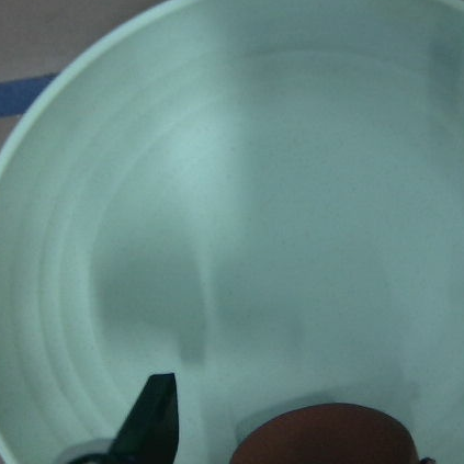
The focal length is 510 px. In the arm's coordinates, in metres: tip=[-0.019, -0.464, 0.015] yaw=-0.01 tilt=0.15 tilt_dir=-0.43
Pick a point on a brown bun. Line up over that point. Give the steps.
Brown bun: pixel (324, 439)
Spot straight below the gripper: (317, 355)
Offset right in the image ≈ -0.002 m
Offset up in the image ≈ -0.020 m
Image right, in the arm's axes = (cos(yaw), sin(yaw)) = (cos(-0.01), sin(-0.01)) = (1.000, -0.010)
Image up, in the arm's axes = (-sin(yaw), cos(yaw)) = (0.010, 1.000)
Move = offset right * image right + offset up * image up = -0.002 * (1.000, -0.010) + (-0.020) * (0.010, 1.000) = (-0.002, -0.020) m
Target = tip + move = (-0.019, -0.464) + (-0.002, -0.020) = (-0.021, -0.484) m
Length of the move = sqrt((-0.002)^2 + (-0.020)^2) = 0.02010 m
Lined up before moving (within 0.02 m)? 0.02010 >= 0.02, so no
